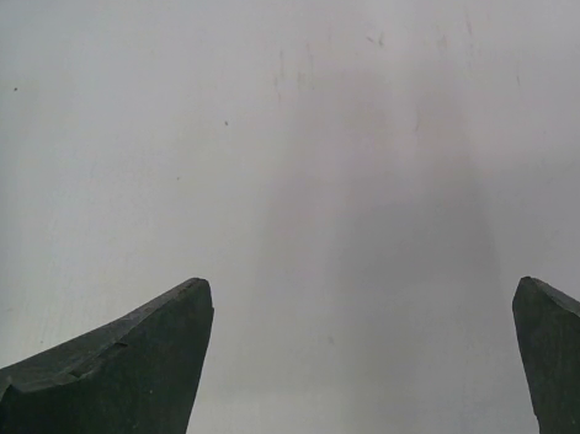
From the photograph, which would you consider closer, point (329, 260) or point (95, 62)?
point (329, 260)

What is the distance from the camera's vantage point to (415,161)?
24.9cm

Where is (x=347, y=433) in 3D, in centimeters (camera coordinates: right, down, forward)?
(2.2, 8.3, 19.9)

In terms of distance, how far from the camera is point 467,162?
0.24 m

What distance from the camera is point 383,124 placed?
0.26m

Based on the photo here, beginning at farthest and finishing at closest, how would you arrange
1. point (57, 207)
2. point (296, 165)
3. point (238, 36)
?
point (238, 36) → point (57, 207) → point (296, 165)

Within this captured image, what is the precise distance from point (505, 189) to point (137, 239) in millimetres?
174

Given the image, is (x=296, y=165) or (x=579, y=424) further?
(x=296, y=165)

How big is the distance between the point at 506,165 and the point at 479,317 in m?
0.08

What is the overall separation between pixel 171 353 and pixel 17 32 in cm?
31.8

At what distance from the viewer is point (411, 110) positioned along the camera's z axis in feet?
0.87

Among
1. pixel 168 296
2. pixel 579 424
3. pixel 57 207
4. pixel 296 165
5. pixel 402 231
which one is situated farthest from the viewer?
pixel 57 207

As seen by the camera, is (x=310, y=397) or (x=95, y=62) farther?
(x=95, y=62)

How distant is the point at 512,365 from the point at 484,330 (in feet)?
0.06

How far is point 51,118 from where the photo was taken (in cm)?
31.9

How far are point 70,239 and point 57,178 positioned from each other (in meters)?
0.04

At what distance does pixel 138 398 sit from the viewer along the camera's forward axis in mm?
104

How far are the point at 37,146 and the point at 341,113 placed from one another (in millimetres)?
167

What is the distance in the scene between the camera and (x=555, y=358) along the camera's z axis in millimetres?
109

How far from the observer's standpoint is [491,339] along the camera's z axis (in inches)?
7.93

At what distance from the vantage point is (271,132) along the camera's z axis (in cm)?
27.8

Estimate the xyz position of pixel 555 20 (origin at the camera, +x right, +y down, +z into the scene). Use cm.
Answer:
(14.3, -10.7, 27.0)

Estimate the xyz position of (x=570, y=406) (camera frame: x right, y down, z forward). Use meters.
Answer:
(0.058, 0.039, 0.101)
